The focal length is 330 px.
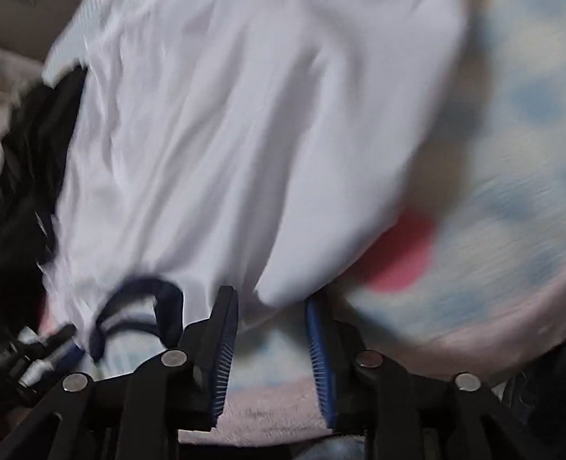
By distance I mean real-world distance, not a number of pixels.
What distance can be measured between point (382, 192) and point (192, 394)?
0.075 meters

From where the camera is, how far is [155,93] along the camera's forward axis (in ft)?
0.851

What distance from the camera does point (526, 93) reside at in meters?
0.074

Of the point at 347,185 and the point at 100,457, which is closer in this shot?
the point at 100,457

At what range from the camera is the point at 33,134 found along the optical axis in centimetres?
50.5

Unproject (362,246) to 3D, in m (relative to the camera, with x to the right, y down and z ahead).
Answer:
(0.025, 0.005, 0.101)

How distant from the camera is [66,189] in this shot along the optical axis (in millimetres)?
376

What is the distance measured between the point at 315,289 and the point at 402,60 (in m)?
0.084

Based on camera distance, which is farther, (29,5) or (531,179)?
(29,5)

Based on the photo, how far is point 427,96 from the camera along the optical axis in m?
0.087

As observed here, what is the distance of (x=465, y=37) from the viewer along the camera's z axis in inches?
3.18

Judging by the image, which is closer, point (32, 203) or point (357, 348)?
point (357, 348)

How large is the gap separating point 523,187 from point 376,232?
5.0 centimetres

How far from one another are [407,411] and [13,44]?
11.411 feet

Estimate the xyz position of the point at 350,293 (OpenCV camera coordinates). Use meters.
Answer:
(0.024, 0.022, 0.112)

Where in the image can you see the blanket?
(565, 121)

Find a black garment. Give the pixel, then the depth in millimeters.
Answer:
[23,185], 453 millimeters

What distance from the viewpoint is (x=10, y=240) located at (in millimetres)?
392

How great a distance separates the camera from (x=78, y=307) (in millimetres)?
291
